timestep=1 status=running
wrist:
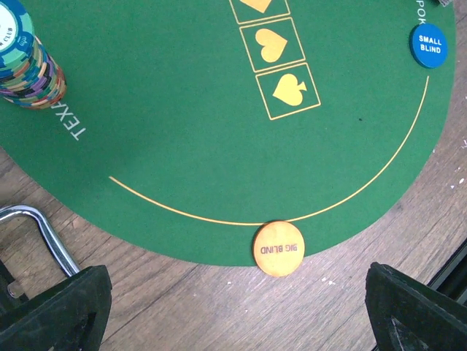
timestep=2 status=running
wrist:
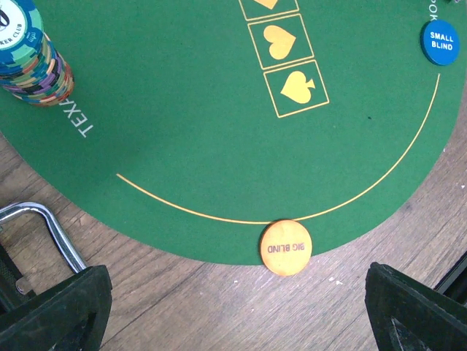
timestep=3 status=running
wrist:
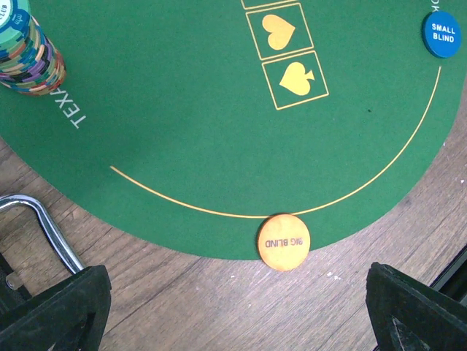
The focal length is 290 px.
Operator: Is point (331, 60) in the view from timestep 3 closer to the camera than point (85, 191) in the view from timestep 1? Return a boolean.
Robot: false
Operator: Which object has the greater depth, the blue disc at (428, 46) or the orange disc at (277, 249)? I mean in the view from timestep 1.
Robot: the blue disc
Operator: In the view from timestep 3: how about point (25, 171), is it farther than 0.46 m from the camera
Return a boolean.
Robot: false
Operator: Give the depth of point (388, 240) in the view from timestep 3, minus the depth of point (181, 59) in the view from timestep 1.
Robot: 0.041 m
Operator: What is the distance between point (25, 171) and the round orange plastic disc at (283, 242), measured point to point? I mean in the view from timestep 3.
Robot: 0.206 m
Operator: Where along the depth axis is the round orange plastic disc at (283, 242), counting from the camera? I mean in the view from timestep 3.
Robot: 0.247 m
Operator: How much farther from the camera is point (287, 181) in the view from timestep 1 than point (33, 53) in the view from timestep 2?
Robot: 0.120 m
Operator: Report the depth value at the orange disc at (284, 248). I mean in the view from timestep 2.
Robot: 0.251 m
